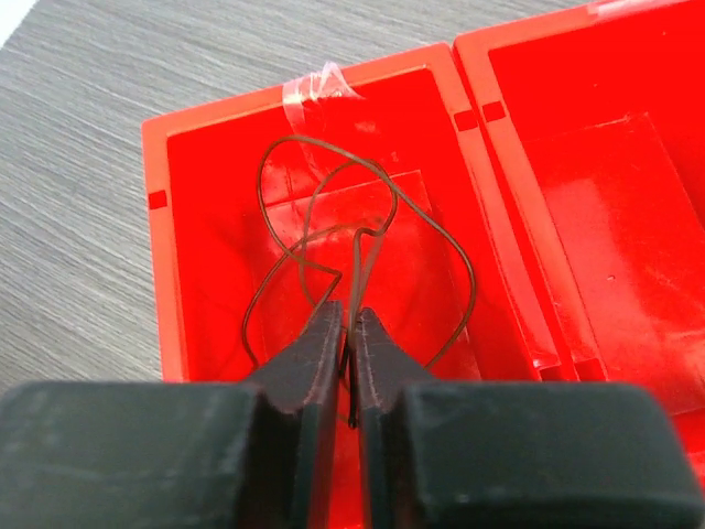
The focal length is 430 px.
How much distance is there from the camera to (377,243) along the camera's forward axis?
0.209 meters

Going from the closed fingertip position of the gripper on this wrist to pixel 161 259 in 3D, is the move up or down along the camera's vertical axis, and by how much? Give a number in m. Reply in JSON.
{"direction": "up", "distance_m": 0.019}

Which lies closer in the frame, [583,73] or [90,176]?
[583,73]

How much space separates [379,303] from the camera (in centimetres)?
20.4

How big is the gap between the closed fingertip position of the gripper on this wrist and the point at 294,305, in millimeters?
65

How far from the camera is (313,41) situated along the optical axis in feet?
0.842

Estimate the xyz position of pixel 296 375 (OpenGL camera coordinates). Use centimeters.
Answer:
(-1.1, -2.2, -8.5)

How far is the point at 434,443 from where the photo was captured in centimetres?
3.2

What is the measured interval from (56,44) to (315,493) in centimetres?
33.4

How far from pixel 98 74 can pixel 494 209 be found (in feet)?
0.865

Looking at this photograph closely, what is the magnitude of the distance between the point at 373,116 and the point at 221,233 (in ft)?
0.263

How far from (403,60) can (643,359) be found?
0.533ft

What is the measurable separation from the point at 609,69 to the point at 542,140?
4.7 cm

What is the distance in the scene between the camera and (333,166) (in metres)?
0.198

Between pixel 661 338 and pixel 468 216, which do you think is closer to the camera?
pixel 468 216

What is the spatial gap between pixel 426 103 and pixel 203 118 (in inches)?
3.29

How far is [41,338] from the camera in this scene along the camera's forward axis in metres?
0.223

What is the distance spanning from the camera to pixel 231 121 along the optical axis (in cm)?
15.5

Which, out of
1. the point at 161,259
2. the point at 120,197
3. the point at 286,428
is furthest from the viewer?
the point at 120,197

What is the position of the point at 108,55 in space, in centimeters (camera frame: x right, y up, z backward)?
(-15.6, 13.2, -27.0)

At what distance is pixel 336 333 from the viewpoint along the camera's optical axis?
4.48 inches

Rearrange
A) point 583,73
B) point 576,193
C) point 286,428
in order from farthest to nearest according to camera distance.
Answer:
point 576,193 > point 583,73 > point 286,428

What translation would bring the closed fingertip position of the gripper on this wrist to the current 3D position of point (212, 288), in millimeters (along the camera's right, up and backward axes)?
(-51, 9, -13)

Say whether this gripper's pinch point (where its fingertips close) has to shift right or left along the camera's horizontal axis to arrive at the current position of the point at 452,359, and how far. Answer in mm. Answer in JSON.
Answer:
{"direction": "right", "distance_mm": 47}

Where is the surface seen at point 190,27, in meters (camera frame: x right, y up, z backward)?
(-0.104, 0.150, -0.270)

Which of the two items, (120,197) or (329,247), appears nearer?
(329,247)

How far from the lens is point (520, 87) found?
174 millimetres
